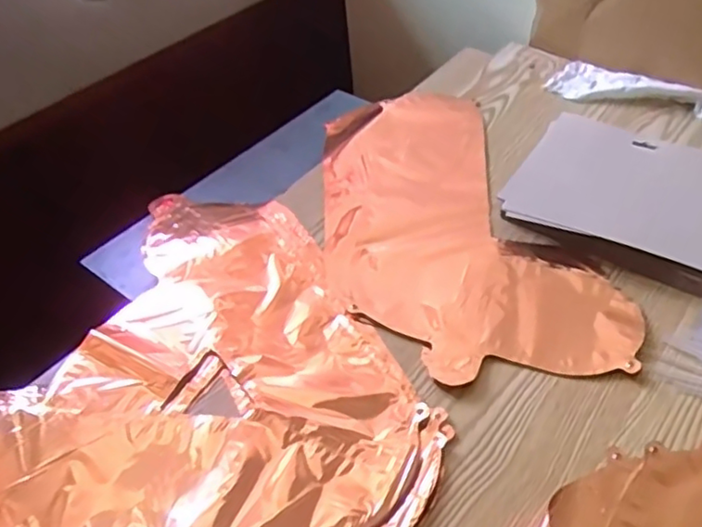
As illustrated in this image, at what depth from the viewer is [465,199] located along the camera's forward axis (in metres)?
0.664

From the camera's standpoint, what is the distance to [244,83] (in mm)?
1204

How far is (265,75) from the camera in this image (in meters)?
1.228

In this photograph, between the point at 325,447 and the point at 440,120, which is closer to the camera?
the point at 325,447

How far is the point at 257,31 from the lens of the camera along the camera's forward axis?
117.7 cm

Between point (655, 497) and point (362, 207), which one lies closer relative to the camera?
point (655, 497)

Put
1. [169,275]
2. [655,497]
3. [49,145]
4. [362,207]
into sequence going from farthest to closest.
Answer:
[49,145] > [362,207] > [169,275] > [655,497]

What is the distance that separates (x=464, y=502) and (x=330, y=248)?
0.922 feet

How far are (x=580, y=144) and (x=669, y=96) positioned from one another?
17.4 cm

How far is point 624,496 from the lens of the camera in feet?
1.404

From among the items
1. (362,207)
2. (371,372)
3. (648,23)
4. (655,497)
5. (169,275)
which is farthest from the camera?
(648,23)

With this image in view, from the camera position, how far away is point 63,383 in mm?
530

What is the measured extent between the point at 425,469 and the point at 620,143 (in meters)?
0.409

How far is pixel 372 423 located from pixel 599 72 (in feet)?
1.860

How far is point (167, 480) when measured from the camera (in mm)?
457

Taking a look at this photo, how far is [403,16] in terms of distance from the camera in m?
1.146

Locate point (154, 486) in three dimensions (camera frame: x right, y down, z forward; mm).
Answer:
(-138, 157, 455)

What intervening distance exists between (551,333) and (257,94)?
0.871 m

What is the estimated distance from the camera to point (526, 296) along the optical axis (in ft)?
1.831

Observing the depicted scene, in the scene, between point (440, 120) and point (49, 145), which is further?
point (49, 145)

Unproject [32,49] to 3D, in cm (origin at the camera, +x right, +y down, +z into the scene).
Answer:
(-45.5, -30.6, 94.1)

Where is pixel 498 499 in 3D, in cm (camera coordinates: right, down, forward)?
(10.2, 16.4, 43.7)

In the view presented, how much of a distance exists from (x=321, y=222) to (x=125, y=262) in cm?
19.9
